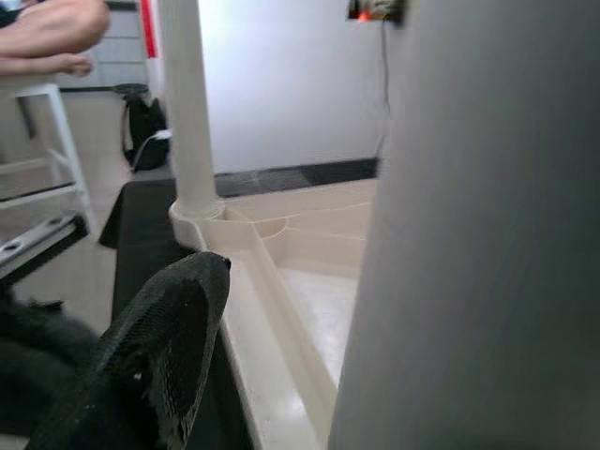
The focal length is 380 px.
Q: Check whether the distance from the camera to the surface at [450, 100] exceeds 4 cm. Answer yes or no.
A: yes
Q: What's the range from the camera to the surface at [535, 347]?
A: 6.7 cm
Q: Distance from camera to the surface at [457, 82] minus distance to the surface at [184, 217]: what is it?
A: -31.3 cm
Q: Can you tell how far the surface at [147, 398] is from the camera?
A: 6.2 cm
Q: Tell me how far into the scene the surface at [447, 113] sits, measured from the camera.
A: 6.7 cm
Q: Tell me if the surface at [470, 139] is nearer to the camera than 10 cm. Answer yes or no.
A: yes
